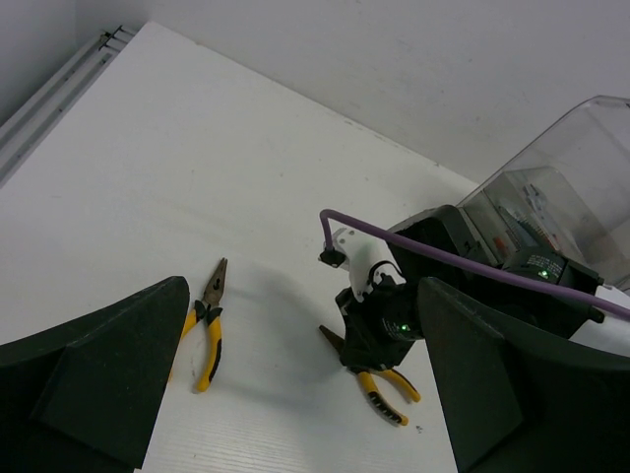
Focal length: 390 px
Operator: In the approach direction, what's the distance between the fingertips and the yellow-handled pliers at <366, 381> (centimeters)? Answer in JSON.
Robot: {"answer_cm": 8.7}
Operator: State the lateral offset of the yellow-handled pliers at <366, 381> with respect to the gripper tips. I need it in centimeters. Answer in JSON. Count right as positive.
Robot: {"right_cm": 6.7}
